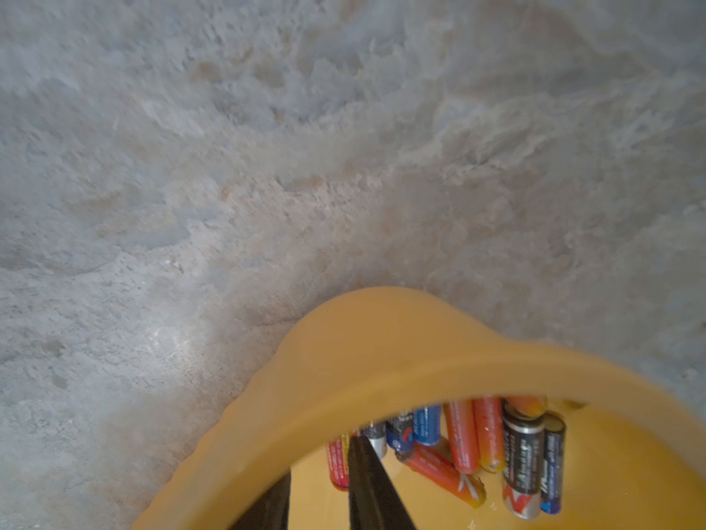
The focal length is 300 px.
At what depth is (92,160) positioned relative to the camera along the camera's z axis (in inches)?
3.37

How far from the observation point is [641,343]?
134 mm

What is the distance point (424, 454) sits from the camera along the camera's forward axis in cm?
11.7

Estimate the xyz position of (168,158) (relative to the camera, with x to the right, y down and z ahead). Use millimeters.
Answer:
(-59, -31, 89)

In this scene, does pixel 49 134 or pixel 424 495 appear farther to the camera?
pixel 424 495

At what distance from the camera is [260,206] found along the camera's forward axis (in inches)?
3.83

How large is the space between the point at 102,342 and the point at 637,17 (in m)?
0.198

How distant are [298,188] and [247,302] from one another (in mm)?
42

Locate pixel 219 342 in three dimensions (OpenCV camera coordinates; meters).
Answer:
(-0.051, 0.027, 0.105)

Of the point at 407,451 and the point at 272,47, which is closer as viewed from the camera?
the point at 272,47

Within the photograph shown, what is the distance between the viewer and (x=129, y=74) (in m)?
0.083

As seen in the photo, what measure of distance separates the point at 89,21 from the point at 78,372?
0.356 feet

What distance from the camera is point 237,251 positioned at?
3.91 inches

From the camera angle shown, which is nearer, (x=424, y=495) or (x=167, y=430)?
(x=167, y=430)

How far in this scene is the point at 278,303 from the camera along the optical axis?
10.6cm

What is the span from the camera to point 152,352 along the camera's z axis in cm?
10.2

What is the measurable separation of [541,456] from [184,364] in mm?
139

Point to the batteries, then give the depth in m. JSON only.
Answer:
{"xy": [486, 450], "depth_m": 0.116}
